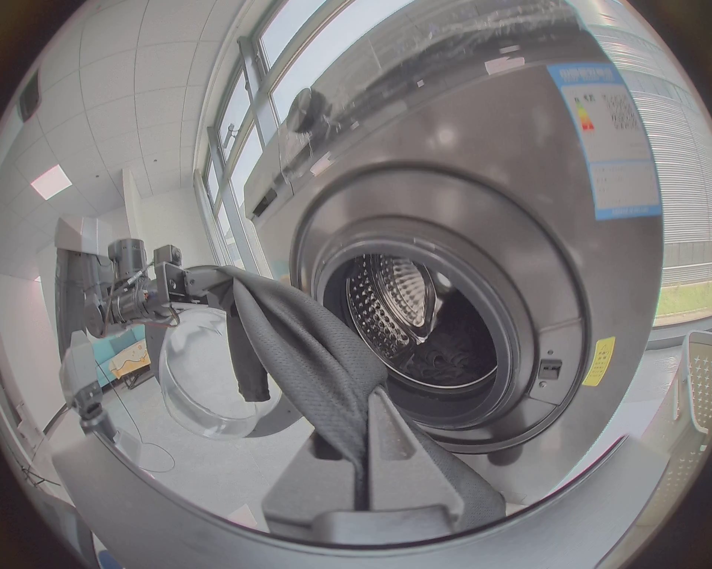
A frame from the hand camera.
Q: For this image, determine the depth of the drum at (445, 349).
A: 356 mm.
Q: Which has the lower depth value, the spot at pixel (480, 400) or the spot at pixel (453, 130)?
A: The spot at pixel (453, 130).
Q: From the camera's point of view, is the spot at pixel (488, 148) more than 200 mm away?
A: No.
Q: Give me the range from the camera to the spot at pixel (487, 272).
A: 144 mm.
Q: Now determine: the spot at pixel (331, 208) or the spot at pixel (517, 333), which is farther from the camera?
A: The spot at pixel (331, 208).
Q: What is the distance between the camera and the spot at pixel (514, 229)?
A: 114 mm.
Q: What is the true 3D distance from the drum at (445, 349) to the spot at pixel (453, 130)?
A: 363 mm.
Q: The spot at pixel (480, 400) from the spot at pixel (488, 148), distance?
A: 292 mm.
